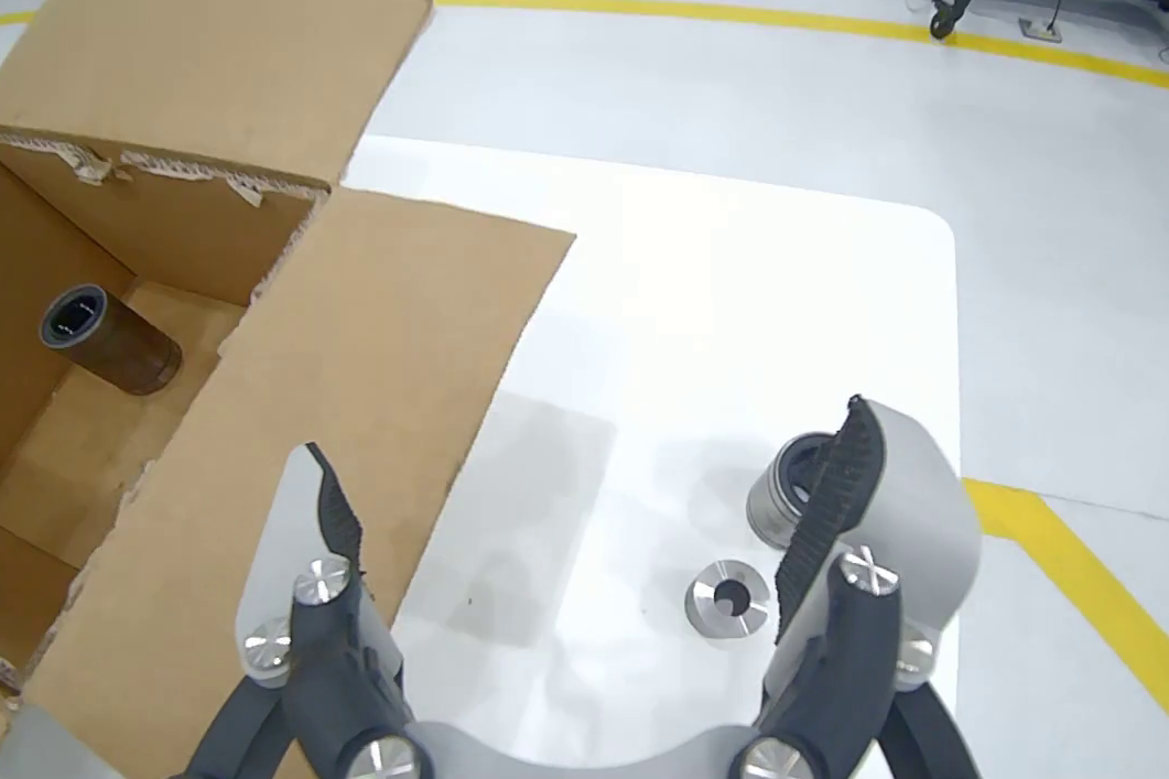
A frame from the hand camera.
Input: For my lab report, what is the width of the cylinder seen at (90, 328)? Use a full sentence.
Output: Measured across, the cylinder seen at (90, 328) comes to 51 millimetres.
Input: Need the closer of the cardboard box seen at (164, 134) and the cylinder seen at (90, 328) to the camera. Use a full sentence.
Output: In the comparison between the cardboard box seen at (164, 134) and the cylinder seen at (90, 328), the closer to the camera is the cardboard box.
